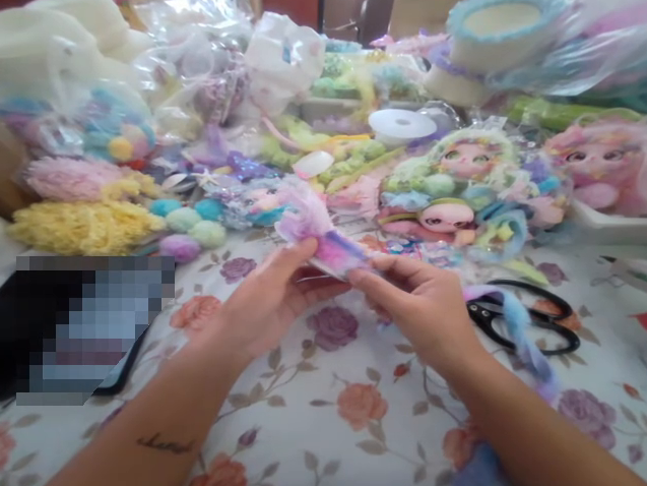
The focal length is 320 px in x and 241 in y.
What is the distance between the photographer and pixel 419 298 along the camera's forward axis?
0.718ft

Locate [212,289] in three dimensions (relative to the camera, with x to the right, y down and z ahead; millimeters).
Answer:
(-110, 61, 316)

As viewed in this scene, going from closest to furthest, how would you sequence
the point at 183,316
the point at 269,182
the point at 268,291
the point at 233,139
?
the point at 268,291 < the point at 183,316 < the point at 269,182 < the point at 233,139

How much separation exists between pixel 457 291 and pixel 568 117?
1.292 ft

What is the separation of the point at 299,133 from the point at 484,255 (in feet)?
1.038

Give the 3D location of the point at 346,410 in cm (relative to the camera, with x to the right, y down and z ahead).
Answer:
(1.8, 17.4, 24.6)

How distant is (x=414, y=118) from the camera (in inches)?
17.03

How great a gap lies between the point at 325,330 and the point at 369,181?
9.16 inches

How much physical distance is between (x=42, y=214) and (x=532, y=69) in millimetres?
591

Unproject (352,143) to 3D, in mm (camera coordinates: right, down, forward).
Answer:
(37, -168, 412)

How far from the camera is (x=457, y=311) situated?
0.728ft

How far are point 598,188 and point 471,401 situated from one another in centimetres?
32.0

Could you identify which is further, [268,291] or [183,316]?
[183,316]

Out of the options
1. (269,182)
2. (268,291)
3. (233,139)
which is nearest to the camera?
(268,291)

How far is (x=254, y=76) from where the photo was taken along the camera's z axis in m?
0.429

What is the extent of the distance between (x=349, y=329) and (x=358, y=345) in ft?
0.066

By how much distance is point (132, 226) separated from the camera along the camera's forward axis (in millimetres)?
323

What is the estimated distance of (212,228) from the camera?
13.64 inches

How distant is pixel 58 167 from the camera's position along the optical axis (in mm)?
299

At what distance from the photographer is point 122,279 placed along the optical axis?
37.1 centimetres

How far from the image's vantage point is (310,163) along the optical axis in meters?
0.410

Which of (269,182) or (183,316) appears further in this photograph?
(269,182)

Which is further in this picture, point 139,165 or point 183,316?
point 139,165
